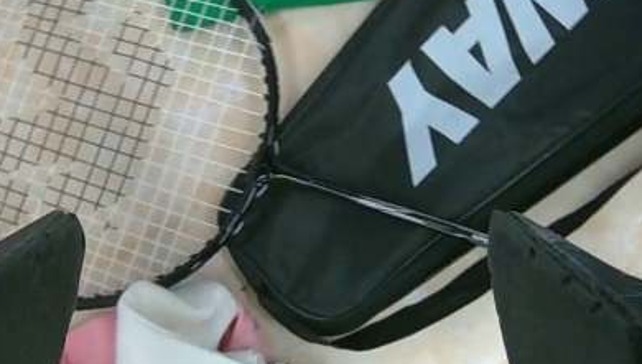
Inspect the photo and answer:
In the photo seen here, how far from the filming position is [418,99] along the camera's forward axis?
1.173ft

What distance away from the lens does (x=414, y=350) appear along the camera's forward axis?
1.148ft

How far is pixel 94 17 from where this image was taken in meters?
0.379

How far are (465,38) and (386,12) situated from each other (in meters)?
0.042

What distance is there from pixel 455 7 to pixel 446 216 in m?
0.107

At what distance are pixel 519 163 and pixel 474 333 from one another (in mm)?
84

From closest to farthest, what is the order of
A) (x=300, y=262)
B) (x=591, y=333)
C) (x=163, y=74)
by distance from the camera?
(x=591, y=333) < (x=300, y=262) < (x=163, y=74)

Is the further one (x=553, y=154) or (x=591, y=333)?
(x=553, y=154)

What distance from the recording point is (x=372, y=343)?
0.345 metres

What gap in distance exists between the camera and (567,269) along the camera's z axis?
11.2 cm

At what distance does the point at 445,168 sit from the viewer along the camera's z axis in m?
0.350

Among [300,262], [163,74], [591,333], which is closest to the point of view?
[591,333]

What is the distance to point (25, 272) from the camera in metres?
0.116

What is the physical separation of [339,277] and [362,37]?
12.1 cm

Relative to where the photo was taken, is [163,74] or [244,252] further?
[163,74]

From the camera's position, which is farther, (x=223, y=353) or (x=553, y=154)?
(x=553, y=154)

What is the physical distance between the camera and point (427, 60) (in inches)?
14.19

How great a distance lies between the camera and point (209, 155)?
36.4 cm

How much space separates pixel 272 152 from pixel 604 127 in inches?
6.38

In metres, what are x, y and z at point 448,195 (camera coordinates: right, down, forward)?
(0.061, 0.006, 0.348)

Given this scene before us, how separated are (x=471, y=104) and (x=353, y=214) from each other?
81 millimetres

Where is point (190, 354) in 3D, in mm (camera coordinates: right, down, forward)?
(-58, 76, 316)

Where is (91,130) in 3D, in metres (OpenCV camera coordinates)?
(-0.124, -0.028, 0.377)
